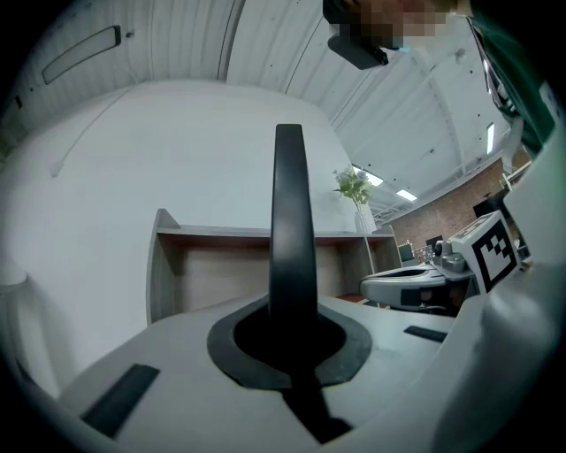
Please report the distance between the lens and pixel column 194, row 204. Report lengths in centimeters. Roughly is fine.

41 cm.

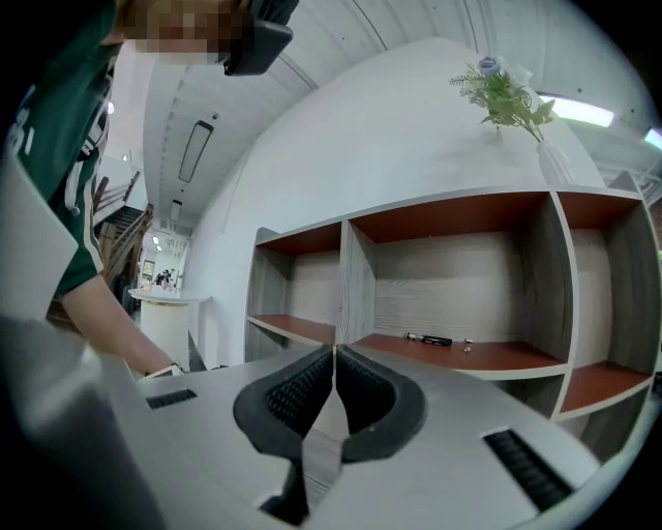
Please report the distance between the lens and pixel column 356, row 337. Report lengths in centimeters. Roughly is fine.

26 cm.

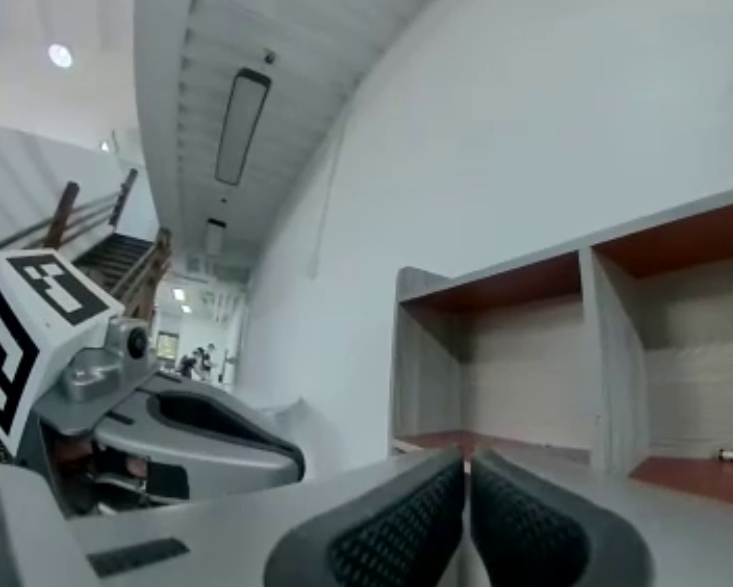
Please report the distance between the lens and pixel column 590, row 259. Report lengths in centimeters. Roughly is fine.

21 cm.

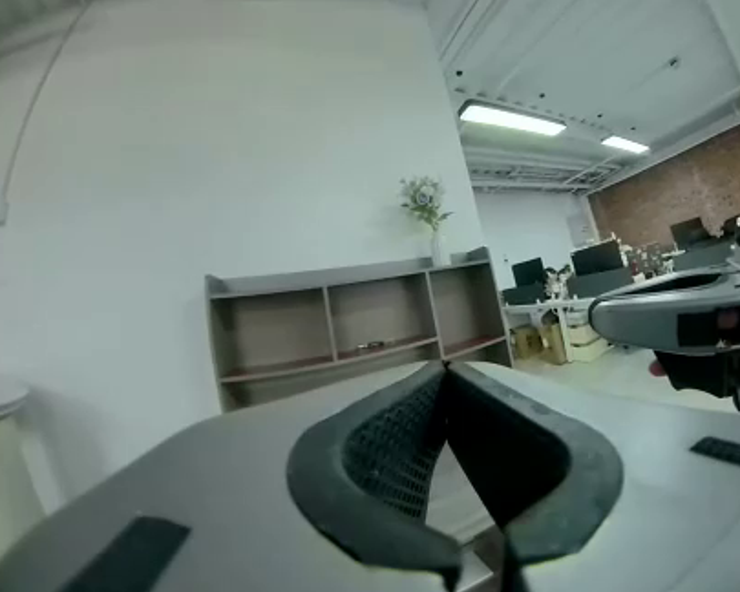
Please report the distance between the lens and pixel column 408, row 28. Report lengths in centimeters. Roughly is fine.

107 cm.

